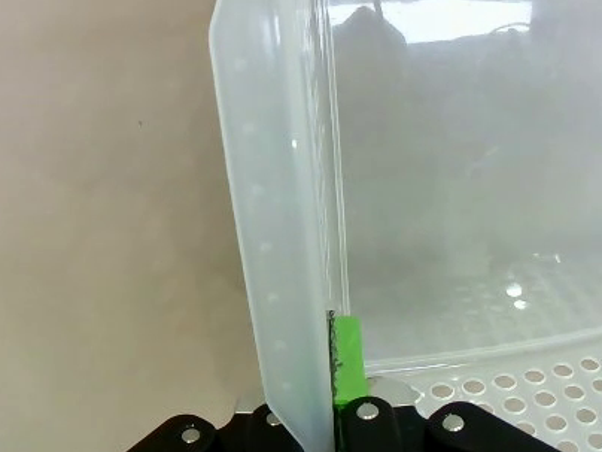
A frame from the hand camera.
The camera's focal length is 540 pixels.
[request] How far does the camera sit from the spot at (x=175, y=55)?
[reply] 16.0 centimetres
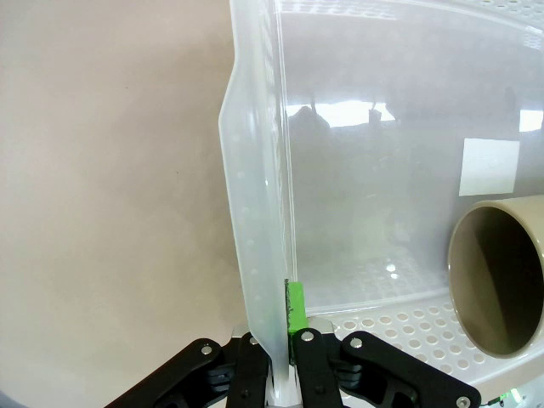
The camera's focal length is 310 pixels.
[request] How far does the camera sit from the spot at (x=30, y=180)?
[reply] 16.4 centimetres
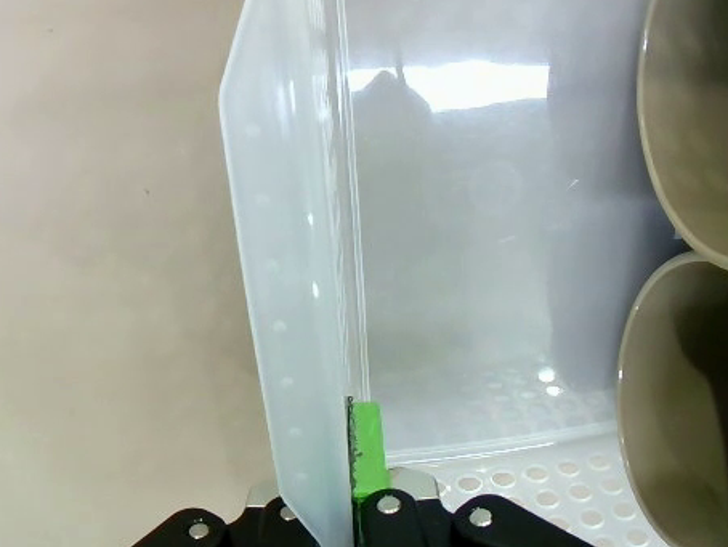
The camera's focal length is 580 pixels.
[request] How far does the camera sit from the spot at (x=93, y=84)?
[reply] 14.0 centimetres
